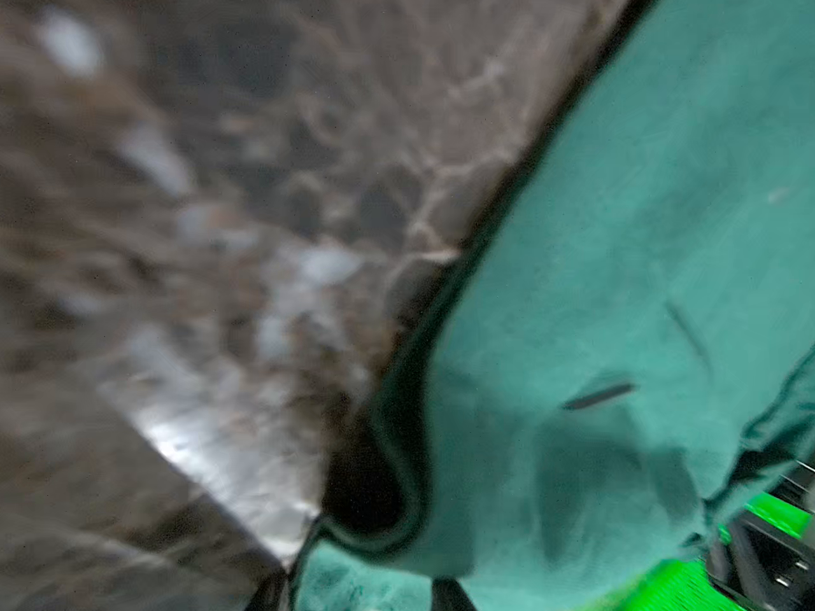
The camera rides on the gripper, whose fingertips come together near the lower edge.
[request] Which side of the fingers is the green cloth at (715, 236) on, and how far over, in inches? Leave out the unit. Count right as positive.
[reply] 3.1
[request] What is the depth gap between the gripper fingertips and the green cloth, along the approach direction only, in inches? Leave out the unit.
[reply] 1.2
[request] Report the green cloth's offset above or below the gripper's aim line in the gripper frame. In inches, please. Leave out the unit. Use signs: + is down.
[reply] -2.7
